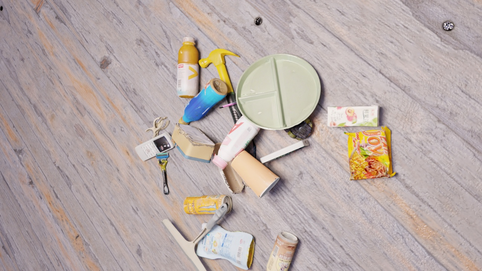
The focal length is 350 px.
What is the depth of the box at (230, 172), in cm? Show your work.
Opposite edges: (215, 144), (242, 191)
True size ≈ 15.8 cm
Size in pixels = √((242 − 215)² + (191 − 144)²) = 54 px
Distance from the camera = focal length × true size ÷ size in pixels = 350 × 15.8 ÷ 54 = 102.4 cm
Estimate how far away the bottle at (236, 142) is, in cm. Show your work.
Opposite edges: (251, 122), (216, 165)
True size ≈ 15.7 cm
Size in pixels = √((251 − 216)² + (165 − 122)²) = 55 px
Distance from the camera = focal length × true size ÷ size in pixels = 350 × 15.7 ÷ 55 = 99.9 cm
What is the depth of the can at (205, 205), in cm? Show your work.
Opposite edges: (183, 205), (232, 204)
True size ≈ 15.0 cm
Size in pixels = √((232 − 183)² + (205 − 204)²) = 49 px
Distance from the camera = focal length × true size ÷ size in pixels = 350 × 15.0 ÷ 49 = 107.1 cm
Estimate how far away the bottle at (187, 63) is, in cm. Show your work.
Opposite edges: (188, 36), (187, 98)
True size ≈ 19.5 cm
Size in pixels = √((188 − 187)² + (98 − 36)²) = 62 px
Distance from the camera = focal length × true size ÷ size in pixels = 350 × 19.5 ÷ 62 = 110.1 cm
